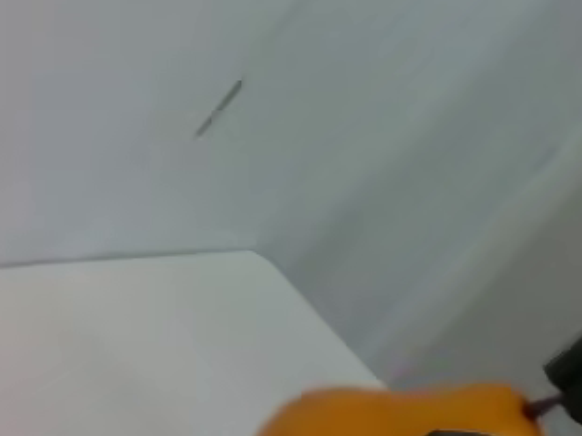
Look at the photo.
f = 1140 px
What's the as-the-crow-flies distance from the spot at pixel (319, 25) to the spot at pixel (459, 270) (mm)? Straight line: 917 mm.
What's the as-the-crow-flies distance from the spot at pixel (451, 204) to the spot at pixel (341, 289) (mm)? Straight line: 160 mm.
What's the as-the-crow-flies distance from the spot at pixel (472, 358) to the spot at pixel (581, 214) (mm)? Straight line: 289 mm.
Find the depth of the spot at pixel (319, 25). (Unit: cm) It's about 67.5 cm away.
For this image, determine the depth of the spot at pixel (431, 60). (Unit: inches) Roughly 33.5 in.
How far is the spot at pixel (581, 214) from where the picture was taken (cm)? The camera is 172.8 cm from the spot at pixel (581, 214).
